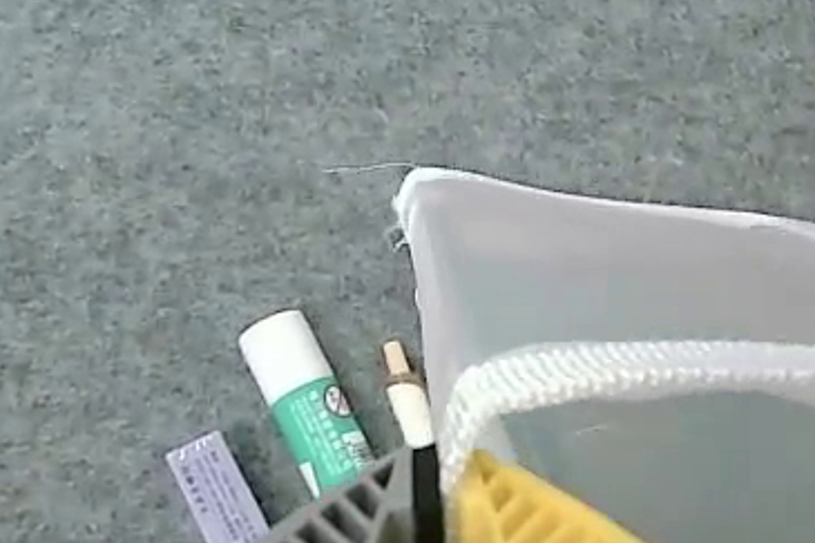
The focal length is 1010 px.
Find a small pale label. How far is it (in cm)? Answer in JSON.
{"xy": [217, 494], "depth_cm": 26.2}
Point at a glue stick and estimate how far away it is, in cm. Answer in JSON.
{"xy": [309, 403], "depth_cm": 27.3}
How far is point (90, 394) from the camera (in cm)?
27.6
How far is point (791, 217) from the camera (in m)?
0.345
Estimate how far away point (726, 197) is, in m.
0.341
